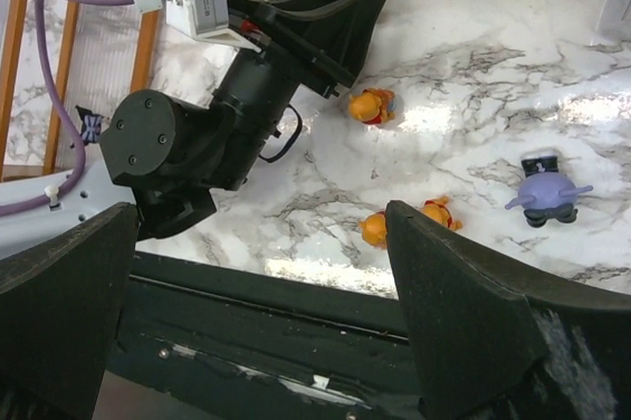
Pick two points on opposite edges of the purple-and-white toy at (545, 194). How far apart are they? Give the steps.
Physical size: about 4.2 cm
Opposite edges: (529, 225), (558, 172)
Size in pixels = sqrt((558 - 529)^2 + (225 - 172)^2) = 60 px
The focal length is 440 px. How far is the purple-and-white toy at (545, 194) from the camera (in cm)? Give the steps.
Distance = focal length * physical size / size in pixels = 440 * 4.2 / 60 = 30.8 cm
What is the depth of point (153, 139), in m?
0.284
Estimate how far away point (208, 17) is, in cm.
28.1
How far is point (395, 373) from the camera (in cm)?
38.1
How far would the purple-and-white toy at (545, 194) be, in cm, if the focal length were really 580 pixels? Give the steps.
Distance = focal length * physical size / size in pixels = 580 * 4.2 / 60 = 40.6 cm
